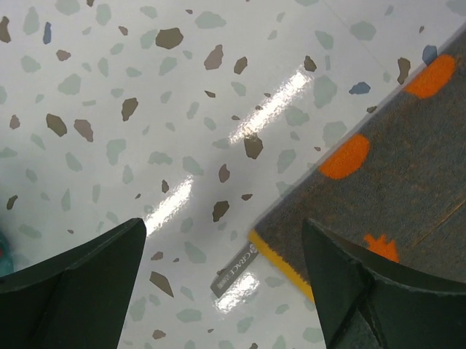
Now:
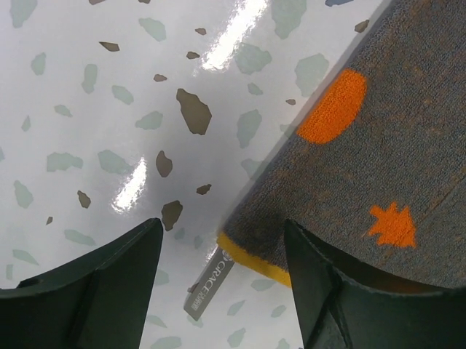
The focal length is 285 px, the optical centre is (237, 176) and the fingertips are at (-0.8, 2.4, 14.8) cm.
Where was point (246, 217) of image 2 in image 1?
[273, 220]
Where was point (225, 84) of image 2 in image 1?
[276, 129]
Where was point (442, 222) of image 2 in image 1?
[421, 260]
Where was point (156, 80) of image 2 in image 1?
[232, 118]
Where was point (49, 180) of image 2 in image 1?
[147, 169]
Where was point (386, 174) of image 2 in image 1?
[379, 212]
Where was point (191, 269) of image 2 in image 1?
[224, 255]
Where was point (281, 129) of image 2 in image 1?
[308, 165]
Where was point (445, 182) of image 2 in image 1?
[424, 227]
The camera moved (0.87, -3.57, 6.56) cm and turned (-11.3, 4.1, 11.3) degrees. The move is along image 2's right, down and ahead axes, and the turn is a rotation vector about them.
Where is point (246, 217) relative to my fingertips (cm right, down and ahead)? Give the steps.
Match in image 1: (273, 220)
Lens distortion: small
Without the rotation = (273, 220) rotated by (11.3, -4.1, -11.3) degrees = (255, 158)
Shift in y = 158 - 217 = -59 px
Pixels from centre = 158 - 176 = -18 px
Depth = (focal length * move down - pixels from centre * move ahead) / shift = (285 * (-3.57) - (-18) * 6.56) / (-59) = (-1017.45 - (-118.08)) / (-59) = -899.37 / (-59) = 15.2 cm
Right of the camera = (x - centre x) * depth / focal length = (246 - 237) * 15.2 / 285 = 0.5 cm
Down from the camera = (y - centre y) * depth / focal length = (217 - 176) * 15.2 / 285 = 2.2 cm
Offset = (right, down, depth) - fingertips = (0.5, 2.2, 15.2) - (-0.8, 2.4, 14.8) = (1.3, -0.2, 0.4) cm
Between the fingers? maybe
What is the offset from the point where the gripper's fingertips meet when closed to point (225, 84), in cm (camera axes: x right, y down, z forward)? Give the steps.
Match in image 1: (276, 129)
Lens distortion: small
Without the rotation = (276, 129) rotated by (11.3, -4.1, -11.3) degrees = (241, 64)
Shift in y = 64 - 84 = -20 px
Pixels from centre = 64 - 176 = -112 px
Depth = (focal length * move down - pixels from centre * move ahead) / shift = (285 * (-3.57) - (-112) * 6.56) / (-20) = (-1017.45 - (-734.72)) / (-20) = -282.73 / (-20) = 14.1 cm
Right of the camera = (x - centre x) * depth / focal length = (225 - 237) * 14.1 / 285 = -0.6 cm
Down from the camera = (y - centre y) * depth / focal length = (84 - 176) * 14.1 / 285 = -4.6 cm
Offset = (right, down, depth) - fingertips = (-0.6, -4.6, 14.1) - (-0.8, 2.4, 14.8) = (0.2, -7.0, -0.7) cm
Between the fingers? no
